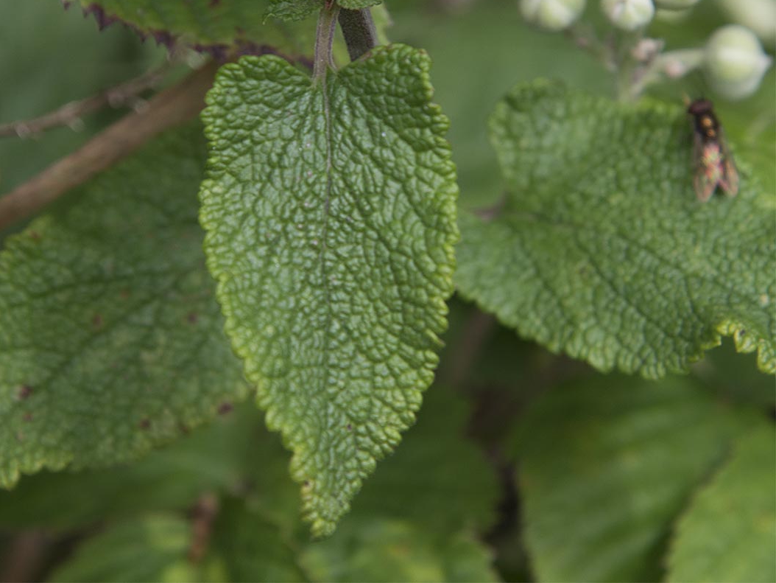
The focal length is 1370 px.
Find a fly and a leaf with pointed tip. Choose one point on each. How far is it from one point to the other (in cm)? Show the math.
Fly: pixel (710, 153), depth ≈ 12.3 cm
Leaf with pointed tip: pixel (330, 253), depth ≈ 11.0 cm
Difference in the image plane ≈ 3.5 cm
Depth difference = 12.3 - 11.0 = 1.3 cm
Straight-line distance = √(difference in the image plane² + depth difference²) = √(3.5² + 1.3²) = 3.7 cm
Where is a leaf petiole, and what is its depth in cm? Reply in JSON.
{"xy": [325, 40], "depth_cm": 11.3}
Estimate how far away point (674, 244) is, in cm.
12.5
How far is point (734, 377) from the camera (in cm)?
15.4
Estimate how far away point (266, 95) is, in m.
0.11
